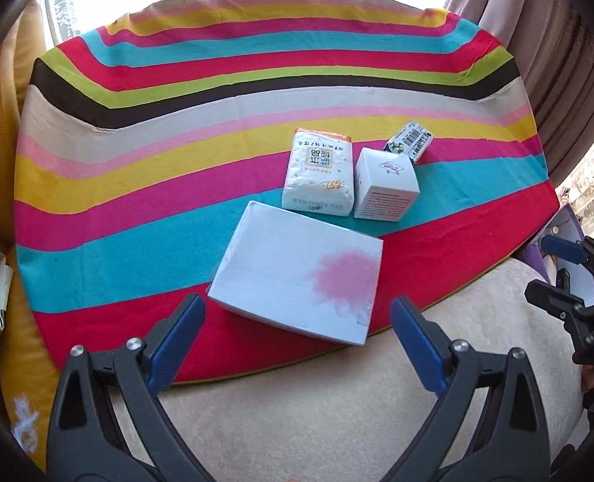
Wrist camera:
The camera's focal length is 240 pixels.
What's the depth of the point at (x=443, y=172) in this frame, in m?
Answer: 0.215 m.
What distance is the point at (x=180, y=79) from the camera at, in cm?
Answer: 26.6 cm.
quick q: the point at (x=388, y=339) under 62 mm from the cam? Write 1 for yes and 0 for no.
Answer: 0
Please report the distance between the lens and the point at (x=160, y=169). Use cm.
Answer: 19.4 cm.
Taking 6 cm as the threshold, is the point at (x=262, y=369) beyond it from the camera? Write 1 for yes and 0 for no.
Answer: 1
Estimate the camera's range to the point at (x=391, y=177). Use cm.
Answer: 15.0 cm.
